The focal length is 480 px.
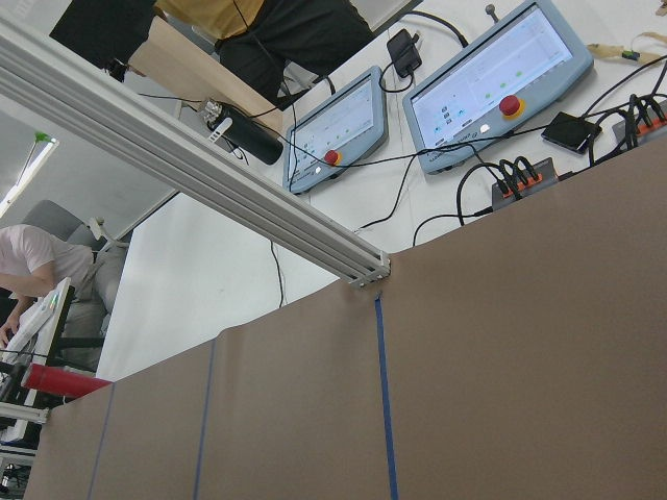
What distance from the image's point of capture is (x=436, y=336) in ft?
1.927

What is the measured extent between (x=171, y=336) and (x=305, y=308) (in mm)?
637

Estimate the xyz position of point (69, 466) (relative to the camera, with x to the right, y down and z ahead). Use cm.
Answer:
(-63.1, 51.8, 114.2)

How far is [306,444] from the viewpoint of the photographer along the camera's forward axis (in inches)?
26.05

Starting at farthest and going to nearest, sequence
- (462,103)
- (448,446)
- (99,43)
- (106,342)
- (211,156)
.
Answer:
(106,342), (99,43), (462,103), (448,446), (211,156)

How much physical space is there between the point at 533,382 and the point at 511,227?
0.602ft

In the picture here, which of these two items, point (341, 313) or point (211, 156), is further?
point (341, 313)

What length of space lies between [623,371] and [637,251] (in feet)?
0.386

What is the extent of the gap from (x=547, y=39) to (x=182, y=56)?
30.87 inches

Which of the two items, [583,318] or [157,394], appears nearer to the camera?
[583,318]

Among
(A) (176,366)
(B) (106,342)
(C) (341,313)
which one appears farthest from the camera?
(B) (106,342)

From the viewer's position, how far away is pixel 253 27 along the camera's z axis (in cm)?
146.5

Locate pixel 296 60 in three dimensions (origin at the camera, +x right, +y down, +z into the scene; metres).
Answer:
(-0.122, -0.596, 1.532)

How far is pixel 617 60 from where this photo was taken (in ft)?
2.235

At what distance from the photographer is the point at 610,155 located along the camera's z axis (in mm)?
599

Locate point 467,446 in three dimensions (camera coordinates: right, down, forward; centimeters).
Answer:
(14.0, 20.9, 50.8)

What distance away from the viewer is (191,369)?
3.086 feet

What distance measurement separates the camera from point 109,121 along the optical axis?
42.4 cm

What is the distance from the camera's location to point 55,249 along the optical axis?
2357mm

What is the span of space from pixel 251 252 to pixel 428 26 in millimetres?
640

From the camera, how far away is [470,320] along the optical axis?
0.563 meters

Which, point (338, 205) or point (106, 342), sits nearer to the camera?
point (338, 205)

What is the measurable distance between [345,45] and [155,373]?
3.568 feet
